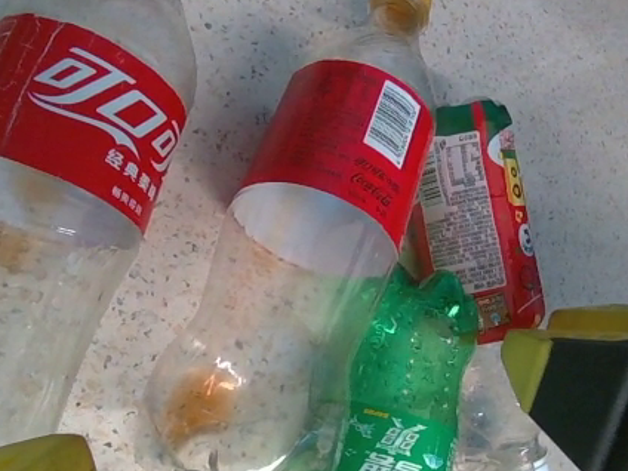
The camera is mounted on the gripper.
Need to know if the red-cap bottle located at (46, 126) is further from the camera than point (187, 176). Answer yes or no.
no

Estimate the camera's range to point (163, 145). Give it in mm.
It's 186 mm away.

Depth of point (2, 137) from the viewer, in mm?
About 156 mm from the camera.

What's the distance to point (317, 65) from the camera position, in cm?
The depth is 24 cm.

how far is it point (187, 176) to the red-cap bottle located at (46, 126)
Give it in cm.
Close to 9 cm.

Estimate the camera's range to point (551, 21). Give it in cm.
Roughly 48 cm.

